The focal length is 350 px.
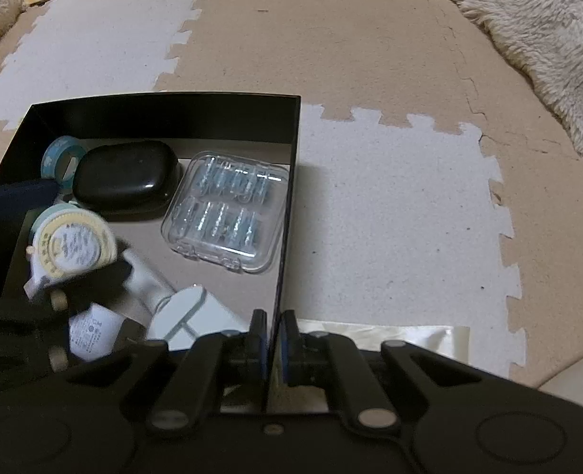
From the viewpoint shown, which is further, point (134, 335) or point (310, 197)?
point (310, 197)

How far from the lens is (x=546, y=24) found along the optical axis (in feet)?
0.762

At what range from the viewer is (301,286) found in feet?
0.706

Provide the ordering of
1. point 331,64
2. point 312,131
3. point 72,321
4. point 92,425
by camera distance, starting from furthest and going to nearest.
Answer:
point 331,64 → point 312,131 → point 72,321 → point 92,425

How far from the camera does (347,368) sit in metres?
0.075

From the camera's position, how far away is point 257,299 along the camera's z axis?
209mm

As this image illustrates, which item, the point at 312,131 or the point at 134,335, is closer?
the point at 134,335

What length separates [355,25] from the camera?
31.9 centimetres

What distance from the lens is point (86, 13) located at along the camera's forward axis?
35.3cm

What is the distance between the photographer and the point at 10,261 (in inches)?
7.49

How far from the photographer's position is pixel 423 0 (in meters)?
0.351

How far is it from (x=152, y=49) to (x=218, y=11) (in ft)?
0.294

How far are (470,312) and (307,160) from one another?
155mm

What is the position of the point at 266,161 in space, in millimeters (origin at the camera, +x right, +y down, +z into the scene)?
(-16, -50, 230)

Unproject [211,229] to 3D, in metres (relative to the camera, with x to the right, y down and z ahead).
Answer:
(-0.049, -0.004, 0.215)

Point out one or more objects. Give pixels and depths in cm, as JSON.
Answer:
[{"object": "black box", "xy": [174, 108], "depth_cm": 20.3}]

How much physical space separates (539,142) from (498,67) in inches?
4.02

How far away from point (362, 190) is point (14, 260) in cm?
25.3
